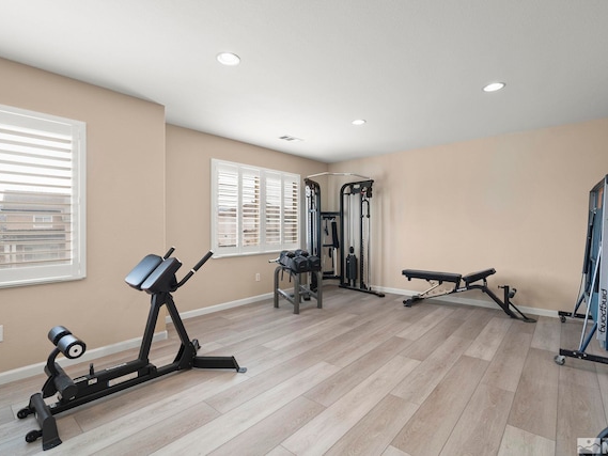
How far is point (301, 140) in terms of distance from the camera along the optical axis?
4363mm

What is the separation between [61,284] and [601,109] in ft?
18.3

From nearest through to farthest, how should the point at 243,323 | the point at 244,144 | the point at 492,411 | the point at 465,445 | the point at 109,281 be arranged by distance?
1. the point at 465,445
2. the point at 492,411
3. the point at 109,281
4. the point at 243,323
5. the point at 244,144

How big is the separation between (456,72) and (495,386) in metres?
2.45

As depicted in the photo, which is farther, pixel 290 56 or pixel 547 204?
pixel 547 204

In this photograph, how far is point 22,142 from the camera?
227 cm

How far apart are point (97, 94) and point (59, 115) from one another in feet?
1.24

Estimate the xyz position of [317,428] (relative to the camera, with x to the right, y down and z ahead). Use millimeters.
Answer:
(80, 1170, 1708)

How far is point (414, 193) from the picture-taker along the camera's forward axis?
488cm

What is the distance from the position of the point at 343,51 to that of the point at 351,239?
3.85 metres

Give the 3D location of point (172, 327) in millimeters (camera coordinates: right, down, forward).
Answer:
(-1587, 1198, 3512)

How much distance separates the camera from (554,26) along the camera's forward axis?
6.07ft

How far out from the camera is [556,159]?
3.73 m

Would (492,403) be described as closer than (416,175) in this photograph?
Yes

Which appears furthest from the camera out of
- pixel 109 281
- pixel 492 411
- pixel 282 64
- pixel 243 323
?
pixel 243 323

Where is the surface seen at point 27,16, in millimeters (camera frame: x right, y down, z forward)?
(-1670, -1276, 1744)

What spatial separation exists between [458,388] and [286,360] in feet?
4.43

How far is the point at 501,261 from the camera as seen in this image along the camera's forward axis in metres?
4.14

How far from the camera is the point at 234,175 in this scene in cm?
431

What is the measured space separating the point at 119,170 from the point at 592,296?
465 centimetres

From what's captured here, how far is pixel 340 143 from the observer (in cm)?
455

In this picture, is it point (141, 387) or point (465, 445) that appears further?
point (141, 387)

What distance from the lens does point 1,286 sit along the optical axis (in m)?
2.18
